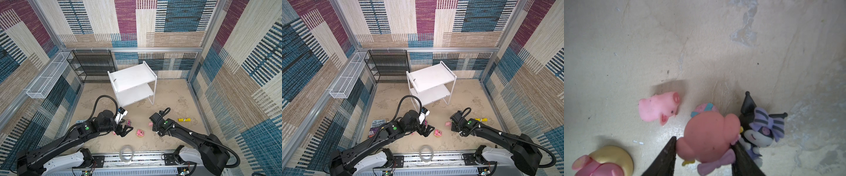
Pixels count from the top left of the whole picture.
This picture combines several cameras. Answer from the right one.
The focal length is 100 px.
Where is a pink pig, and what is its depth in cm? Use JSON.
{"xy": [658, 108], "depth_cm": 10.1}
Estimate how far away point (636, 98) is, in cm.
13.4
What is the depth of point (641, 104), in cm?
10.6
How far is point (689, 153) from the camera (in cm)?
7.5
